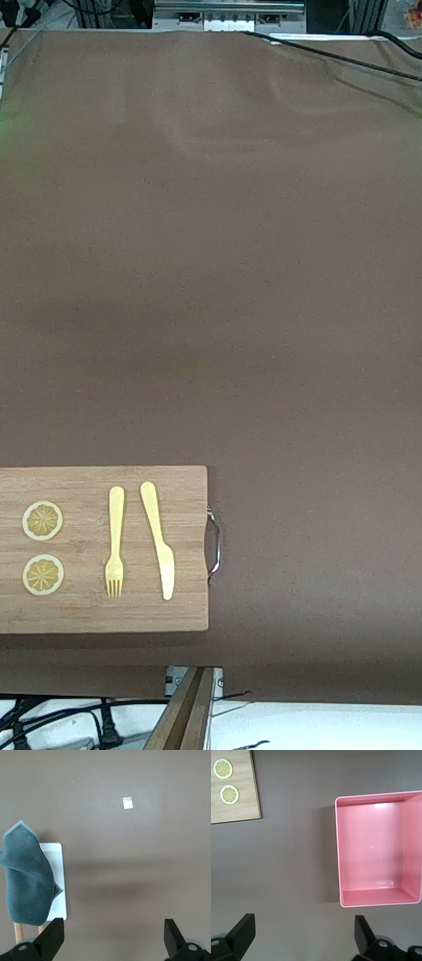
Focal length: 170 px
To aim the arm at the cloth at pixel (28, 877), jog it 19 centimetres to the left and 0 centimetres up.
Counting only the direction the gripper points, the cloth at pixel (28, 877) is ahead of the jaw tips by 18 centimetres.
